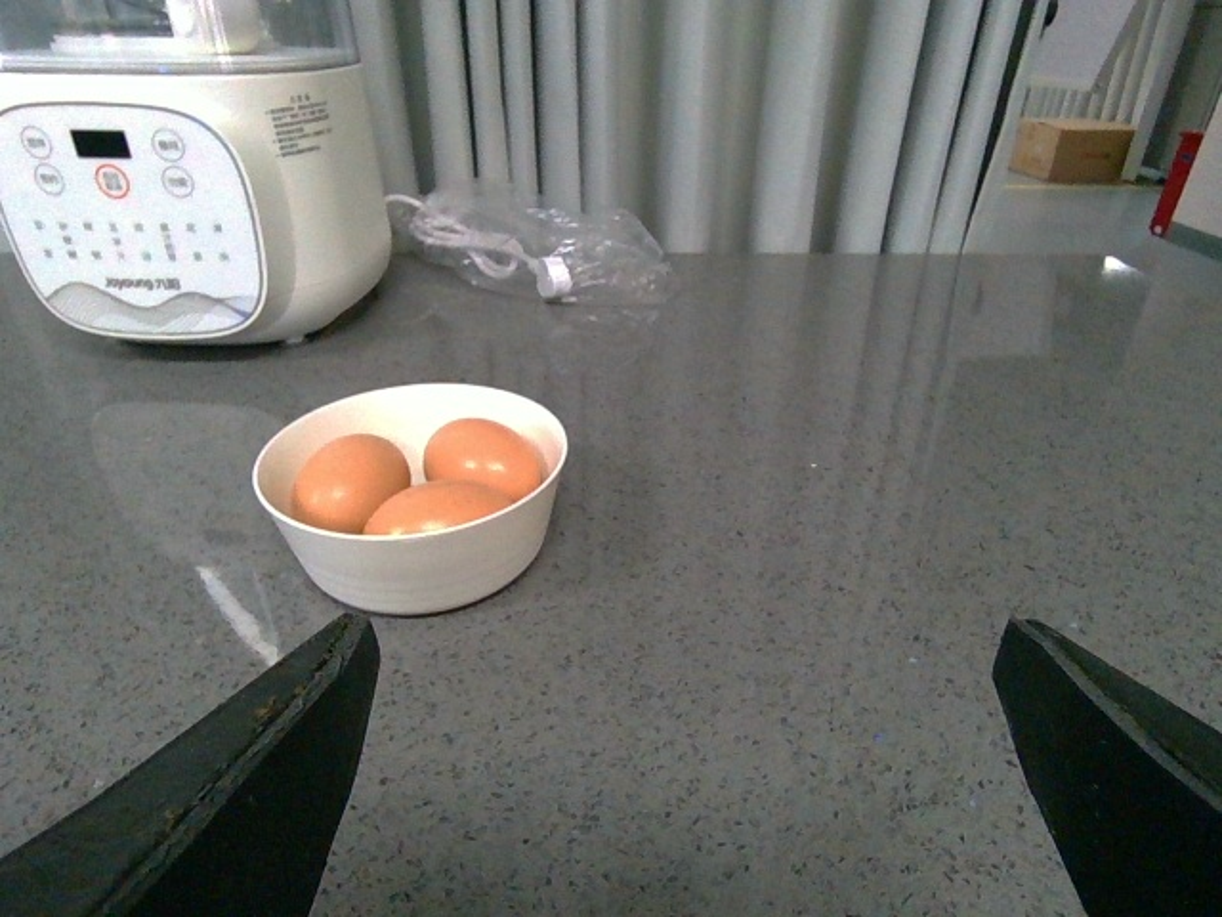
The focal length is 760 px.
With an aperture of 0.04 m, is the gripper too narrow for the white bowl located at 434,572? yes
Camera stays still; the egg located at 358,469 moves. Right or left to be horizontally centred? right
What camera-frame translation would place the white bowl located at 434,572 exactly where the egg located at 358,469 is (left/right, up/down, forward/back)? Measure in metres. 0.037 m to the left, 0.035 m up and 0.032 m forward
